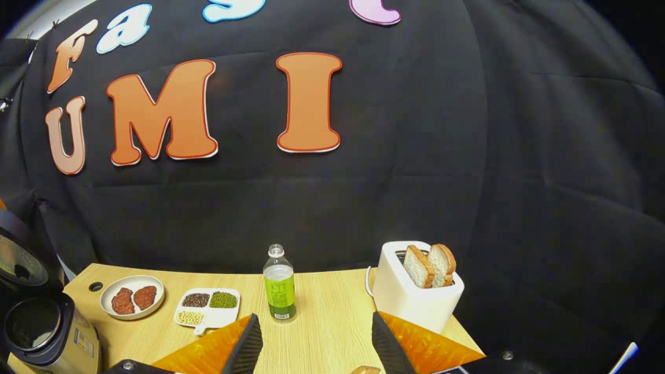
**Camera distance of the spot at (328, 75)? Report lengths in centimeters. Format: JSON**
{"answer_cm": 60}

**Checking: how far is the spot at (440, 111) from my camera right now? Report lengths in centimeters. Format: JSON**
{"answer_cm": 67}

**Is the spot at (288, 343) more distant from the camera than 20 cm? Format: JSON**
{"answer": true}

